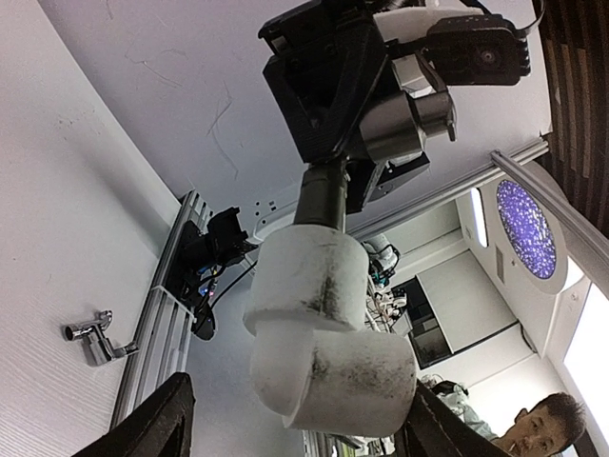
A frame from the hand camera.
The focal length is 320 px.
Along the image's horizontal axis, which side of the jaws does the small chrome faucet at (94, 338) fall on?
left
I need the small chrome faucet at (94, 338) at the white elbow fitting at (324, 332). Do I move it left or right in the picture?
right
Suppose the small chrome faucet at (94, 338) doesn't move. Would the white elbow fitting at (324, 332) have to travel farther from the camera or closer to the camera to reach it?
farther
